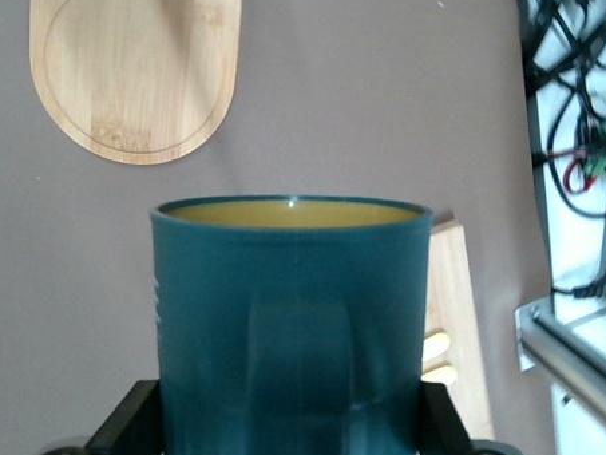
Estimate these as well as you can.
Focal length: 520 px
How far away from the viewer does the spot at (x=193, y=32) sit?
about 14.4 inches
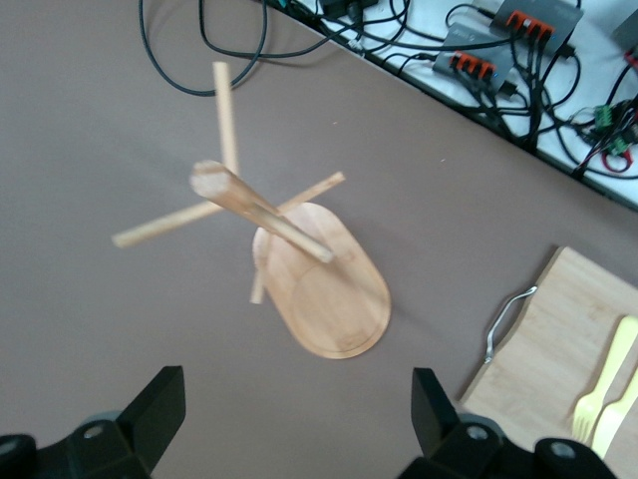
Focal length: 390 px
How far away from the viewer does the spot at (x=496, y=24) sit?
about 20.0 inches
